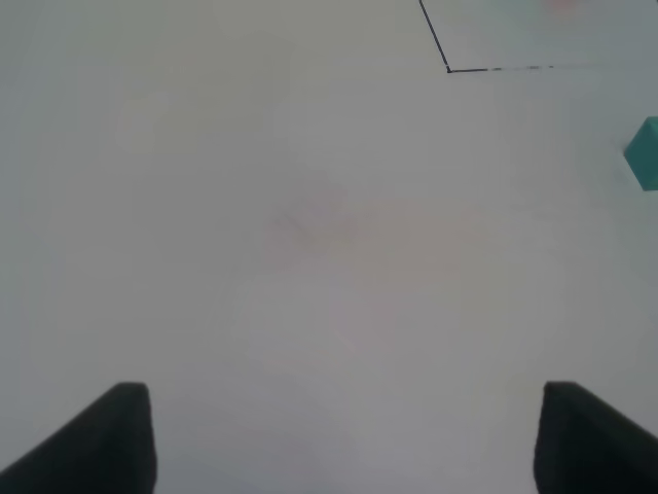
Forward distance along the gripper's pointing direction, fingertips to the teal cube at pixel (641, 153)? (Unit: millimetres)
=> 355 mm.
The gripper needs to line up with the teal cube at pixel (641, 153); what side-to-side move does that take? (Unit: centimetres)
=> Right 22.6 cm.
